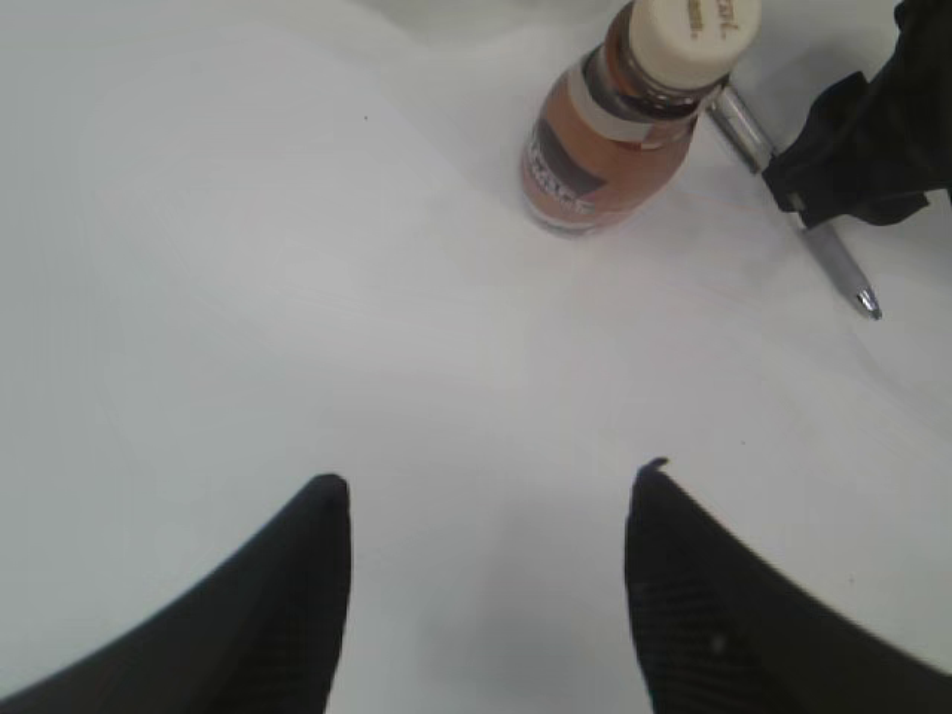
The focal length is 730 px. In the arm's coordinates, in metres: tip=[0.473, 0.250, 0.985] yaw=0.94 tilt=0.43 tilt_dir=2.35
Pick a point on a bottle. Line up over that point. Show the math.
Bottle: at (610, 140)
Where the gripper would land: (449, 427)
Error right in the image ~ 0.049 m
Error up in the image ~ 0.103 m
Image right, in the arm's axes = (cos(yaw), sin(yaw)) = (cos(0.94), sin(0.94)) = (0.590, 0.808)
Image up, in the arm's axes = (-sin(yaw), cos(yaw)) = (-0.808, 0.590)
Move = error right * image right + error up * image up = 0.049 * (0.590, 0.808) + 0.103 * (-0.808, 0.590) = (-0.054, 0.100) m
Goal = tip + move = (0.473, 0.250) + (-0.054, 0.100) = (0.419, 0.350) m
Distance to move = sqrt((-0.054)**2 + 0.100**2) = 0.114 m
Already lined up (within 0.02 m)? 0.114 >= 0.02, so no
